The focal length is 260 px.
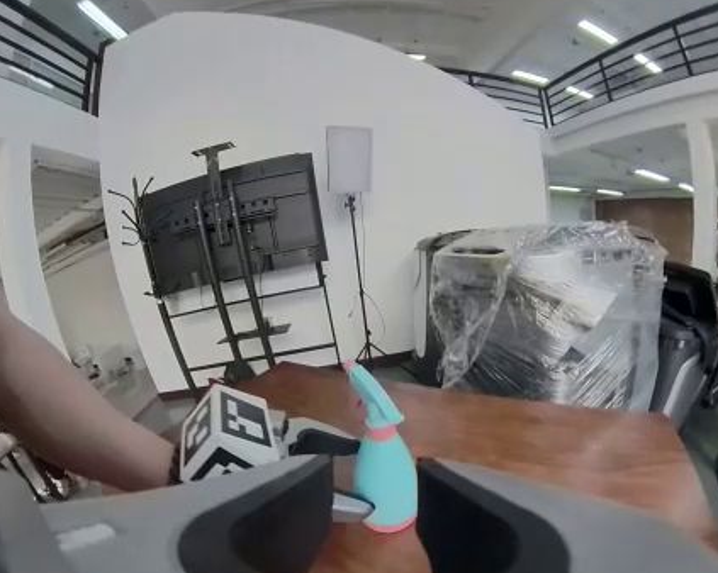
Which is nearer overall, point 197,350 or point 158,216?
point 158,216

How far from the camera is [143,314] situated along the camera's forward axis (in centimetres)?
164.2

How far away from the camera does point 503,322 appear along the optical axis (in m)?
0.57

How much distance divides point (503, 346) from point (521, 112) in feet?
14.66

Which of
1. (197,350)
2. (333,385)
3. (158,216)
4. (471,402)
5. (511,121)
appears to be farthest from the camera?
(511,121)

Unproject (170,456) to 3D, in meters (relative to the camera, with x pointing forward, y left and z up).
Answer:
(0.184, 0.186, -0.156)

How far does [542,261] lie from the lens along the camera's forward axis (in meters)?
0.46

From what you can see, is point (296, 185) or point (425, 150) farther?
point (425, 150)

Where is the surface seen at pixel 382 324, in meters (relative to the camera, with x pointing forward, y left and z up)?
(1.810, -0.169, -0.272)

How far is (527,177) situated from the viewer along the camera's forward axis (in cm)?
195.8

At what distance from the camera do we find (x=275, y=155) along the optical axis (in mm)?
1528

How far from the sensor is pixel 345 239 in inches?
65.78

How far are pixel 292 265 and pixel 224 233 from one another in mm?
428

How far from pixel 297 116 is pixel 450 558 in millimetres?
1953

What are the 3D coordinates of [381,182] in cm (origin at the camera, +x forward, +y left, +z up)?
(168.6, -14.1, 70.1)

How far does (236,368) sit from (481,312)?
1.56 m

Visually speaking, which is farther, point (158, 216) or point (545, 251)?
point (158, 216)

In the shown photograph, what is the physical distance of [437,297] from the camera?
778 mm

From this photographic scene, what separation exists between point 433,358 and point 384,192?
1.13m

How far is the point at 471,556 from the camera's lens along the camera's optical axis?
50 mm

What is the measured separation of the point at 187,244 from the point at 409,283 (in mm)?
1457

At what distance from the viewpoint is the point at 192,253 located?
140.2cm

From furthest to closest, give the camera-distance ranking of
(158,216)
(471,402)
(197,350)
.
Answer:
(197,350) → (158,216) → (471,402)
